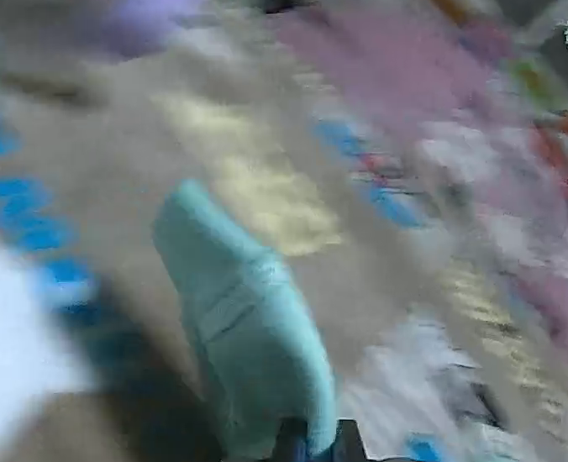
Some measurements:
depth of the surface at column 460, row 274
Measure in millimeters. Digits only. 883
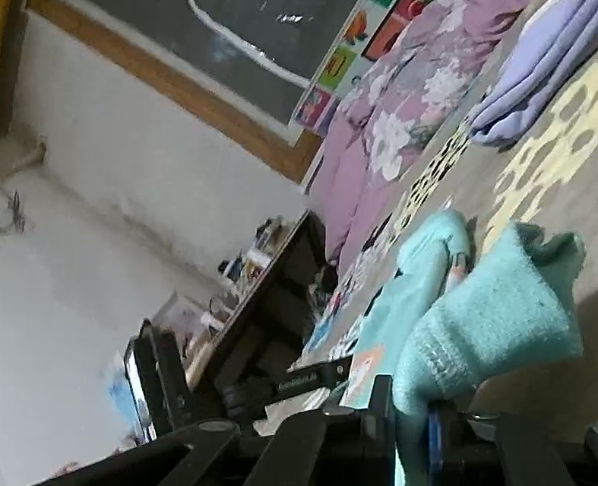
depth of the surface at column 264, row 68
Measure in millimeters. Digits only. 2013
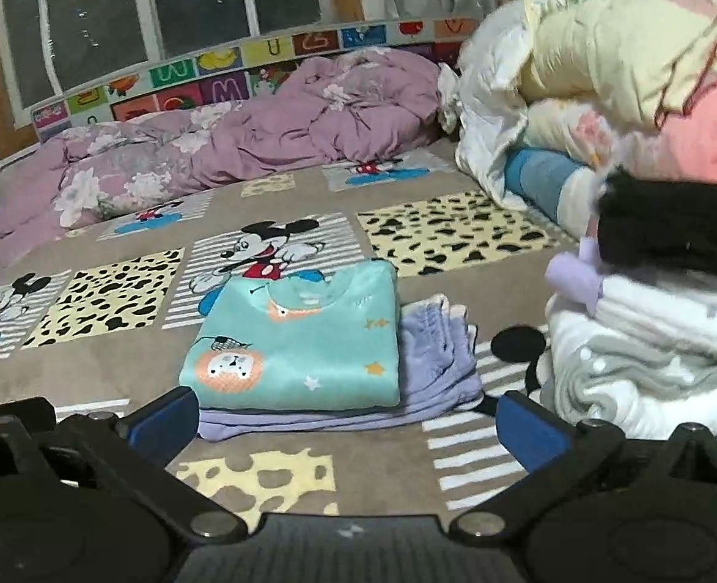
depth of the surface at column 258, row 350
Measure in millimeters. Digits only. 396
